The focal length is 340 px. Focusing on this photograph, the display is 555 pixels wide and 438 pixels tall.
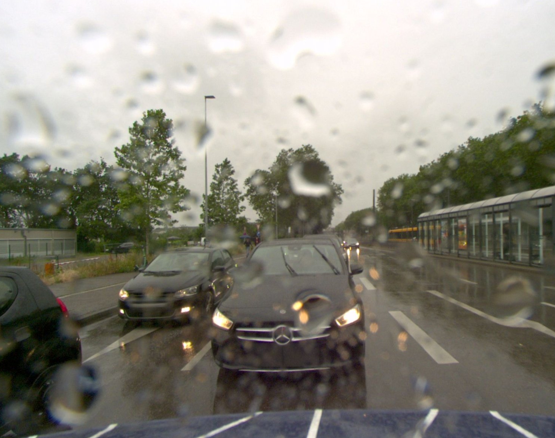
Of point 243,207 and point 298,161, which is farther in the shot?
point 298,161

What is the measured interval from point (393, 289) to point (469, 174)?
50.8m

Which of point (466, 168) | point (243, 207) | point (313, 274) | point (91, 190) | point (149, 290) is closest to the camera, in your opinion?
point (313, 274)

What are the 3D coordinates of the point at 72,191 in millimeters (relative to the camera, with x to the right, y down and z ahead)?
(-32955, -4367, 61540)

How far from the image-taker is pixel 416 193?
6614 centimetres

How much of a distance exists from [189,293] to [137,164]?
1404 centimetres

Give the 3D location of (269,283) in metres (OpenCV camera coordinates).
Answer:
(-0.09, 1.12, 5.90)

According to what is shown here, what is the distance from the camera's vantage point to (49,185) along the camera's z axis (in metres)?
62.2

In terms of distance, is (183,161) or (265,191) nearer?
(183,161)

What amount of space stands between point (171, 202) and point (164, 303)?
44.0 ft

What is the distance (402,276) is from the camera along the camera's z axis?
12717mm

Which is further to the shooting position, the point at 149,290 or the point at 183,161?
the point at 183,161

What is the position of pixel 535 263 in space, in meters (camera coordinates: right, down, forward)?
(11.83, 2.03, 14.18)

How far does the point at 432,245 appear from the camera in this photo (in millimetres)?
23835

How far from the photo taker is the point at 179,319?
6.25m

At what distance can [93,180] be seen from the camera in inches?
2334

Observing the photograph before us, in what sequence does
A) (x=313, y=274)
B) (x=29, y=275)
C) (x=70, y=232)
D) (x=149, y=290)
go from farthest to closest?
(x=70, y=232), (x=29, y=275), (x=149, y=290), (x=313, y=274)

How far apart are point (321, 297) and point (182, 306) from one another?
3328mm

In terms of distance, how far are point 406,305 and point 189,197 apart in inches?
626

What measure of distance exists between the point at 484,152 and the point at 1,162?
75.2 meters

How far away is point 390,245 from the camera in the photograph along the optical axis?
38.3m

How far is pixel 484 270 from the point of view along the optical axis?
13.3 meters

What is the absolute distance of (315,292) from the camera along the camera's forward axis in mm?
4207
